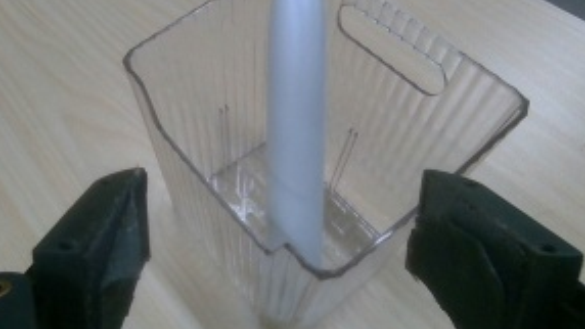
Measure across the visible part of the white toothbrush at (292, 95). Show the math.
Real size ≈ 2.3 cm
Endpoints: (268, 95), (326, 95)
Size in pixels = 326 − 268 = 58 px
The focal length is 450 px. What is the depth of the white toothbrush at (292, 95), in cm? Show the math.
Distance from the camera = focal length × real size / size in pixels = 450 × 2.3 / 58 = 17.8 cm
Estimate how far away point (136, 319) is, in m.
0.213
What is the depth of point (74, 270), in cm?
6.7
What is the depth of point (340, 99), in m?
0.209
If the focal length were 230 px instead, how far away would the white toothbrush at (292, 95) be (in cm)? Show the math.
Distance from the camera = focal length × real size / size in pixels = 230 × 2.3 / 58 = 9.1 cm
